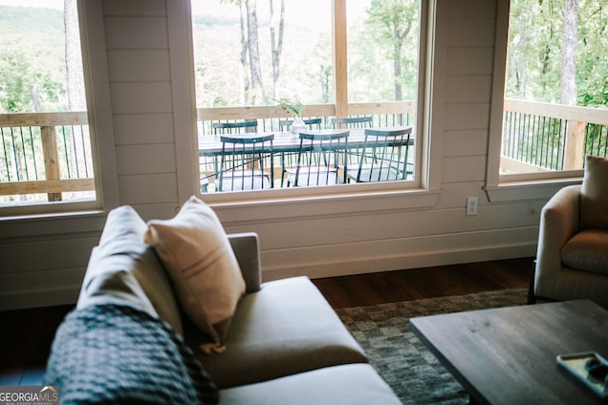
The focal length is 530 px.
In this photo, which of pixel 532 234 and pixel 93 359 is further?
pixel 532 234

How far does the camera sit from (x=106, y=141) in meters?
3.07

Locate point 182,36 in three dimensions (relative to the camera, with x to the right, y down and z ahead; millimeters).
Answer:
(-703, -957, 3060)

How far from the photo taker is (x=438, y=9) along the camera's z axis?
3.37 m

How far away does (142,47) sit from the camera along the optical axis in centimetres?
302

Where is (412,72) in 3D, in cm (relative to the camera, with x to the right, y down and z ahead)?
(73, -88, 356)

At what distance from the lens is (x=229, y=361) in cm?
173

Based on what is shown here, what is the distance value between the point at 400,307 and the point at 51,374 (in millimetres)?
2290

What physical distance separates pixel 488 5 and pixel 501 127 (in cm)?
81

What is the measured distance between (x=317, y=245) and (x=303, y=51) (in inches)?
49.9

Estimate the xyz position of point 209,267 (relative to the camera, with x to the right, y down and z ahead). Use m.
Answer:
(-0.32, 0.22, 1.80)

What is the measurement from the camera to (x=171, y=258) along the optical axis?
5.67ft

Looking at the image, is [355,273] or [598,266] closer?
[598,266]

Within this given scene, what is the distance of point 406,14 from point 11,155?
2595mm

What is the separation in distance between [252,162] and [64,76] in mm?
1210

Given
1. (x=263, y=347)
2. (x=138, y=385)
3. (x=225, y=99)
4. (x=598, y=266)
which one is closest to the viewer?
(x=138, y=385)

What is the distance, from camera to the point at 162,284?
5.53ft

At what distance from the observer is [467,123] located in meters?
3.59

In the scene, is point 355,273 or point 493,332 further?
point 355,273

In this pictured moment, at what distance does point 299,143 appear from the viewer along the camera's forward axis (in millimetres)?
3488

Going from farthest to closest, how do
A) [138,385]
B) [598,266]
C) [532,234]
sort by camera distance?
[532,234] > [598,266] > [138,385]

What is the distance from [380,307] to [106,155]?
1.82 m

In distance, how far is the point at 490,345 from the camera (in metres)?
1.90
